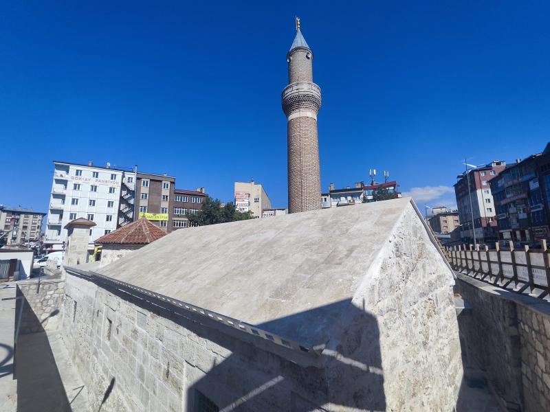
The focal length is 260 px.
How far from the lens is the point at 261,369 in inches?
119

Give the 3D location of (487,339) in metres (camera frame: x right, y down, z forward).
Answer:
(6.68, 4.21, 8.17)

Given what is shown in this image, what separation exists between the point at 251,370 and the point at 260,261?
172 cm

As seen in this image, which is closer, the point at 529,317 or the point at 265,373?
the point at 265,373

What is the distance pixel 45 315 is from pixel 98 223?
28655mm

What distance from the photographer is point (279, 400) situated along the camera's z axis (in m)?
2.84

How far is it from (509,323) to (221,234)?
7.66 metres

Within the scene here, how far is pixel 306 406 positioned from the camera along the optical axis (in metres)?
2.61

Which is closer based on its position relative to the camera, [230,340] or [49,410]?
[230,340]

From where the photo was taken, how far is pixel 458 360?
5.52 metres

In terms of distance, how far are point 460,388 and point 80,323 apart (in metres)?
12.9

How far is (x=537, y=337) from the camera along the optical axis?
5.29m

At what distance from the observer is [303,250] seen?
14.1 feet

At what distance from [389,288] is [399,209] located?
1.44 m

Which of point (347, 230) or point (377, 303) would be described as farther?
point (347, 230)

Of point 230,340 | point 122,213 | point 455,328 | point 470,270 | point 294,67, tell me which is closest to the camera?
point 230,340

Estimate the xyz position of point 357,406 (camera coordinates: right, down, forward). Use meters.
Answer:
(0.88, 2.14, 2.77)

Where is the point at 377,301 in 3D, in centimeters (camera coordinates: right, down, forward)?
(130, 122, 331)

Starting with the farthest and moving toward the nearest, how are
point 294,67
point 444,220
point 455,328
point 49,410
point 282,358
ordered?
point 444,220 > point 294,67 > point 49,410 > point 455,328 > point 282,358

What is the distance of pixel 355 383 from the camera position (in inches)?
110

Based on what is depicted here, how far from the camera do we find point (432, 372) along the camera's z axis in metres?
4.50

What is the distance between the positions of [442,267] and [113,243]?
1304 cm

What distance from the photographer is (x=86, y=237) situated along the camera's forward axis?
16.9 meters
